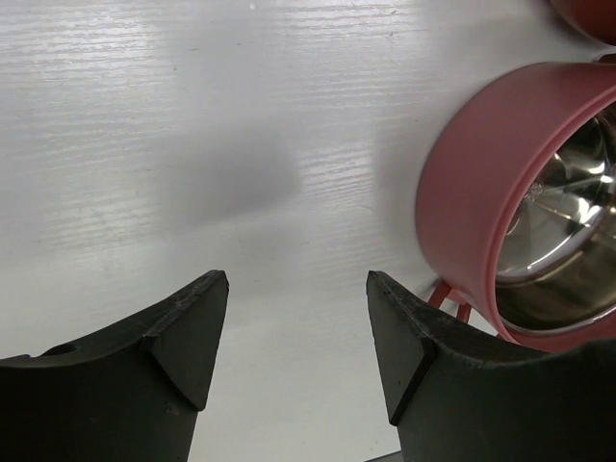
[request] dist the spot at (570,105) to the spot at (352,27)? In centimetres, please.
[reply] 9.7 cm.
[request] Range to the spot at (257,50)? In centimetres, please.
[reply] 16.3 cm.
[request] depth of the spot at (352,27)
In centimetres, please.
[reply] 16.8 cm.
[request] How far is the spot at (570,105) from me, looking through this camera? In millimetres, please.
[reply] 150 mm.
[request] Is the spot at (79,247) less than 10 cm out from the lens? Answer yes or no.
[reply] No.
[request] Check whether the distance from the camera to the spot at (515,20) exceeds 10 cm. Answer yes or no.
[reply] Yes.
